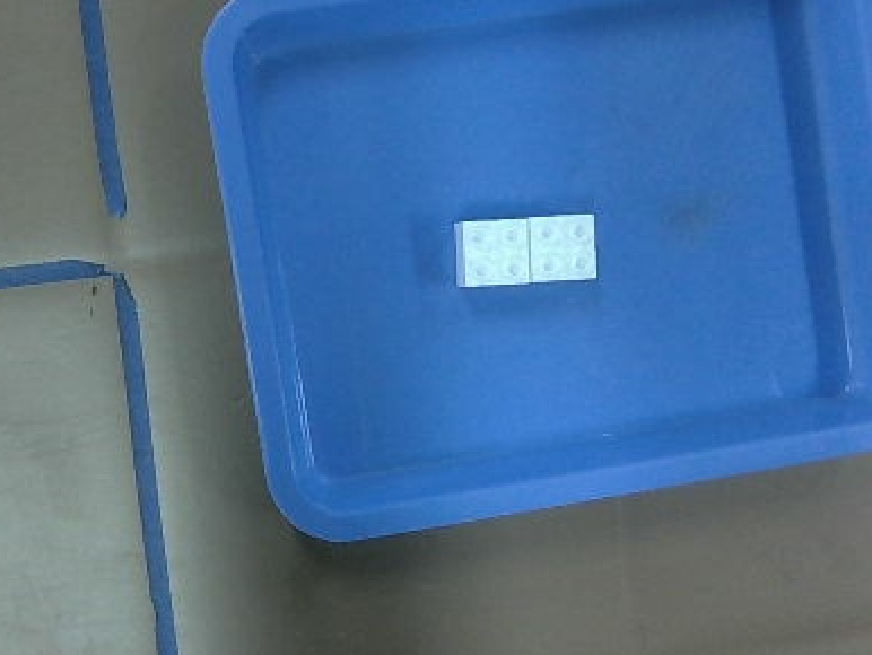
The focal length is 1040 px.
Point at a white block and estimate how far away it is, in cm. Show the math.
Location: (493, 251)
Opposite edges: (458, 254), (530, 251)
Span in pixels = √((530 - 458)² + (254 - 251)²) = 72 px
Physical span ≈ 3.6 cm
Distance = focal length × physical span / span in pixels = 1040 × 3.6 / 72 = 52.0 cm
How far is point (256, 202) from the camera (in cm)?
50.3
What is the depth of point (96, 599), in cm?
52.4
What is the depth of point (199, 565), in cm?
52.7
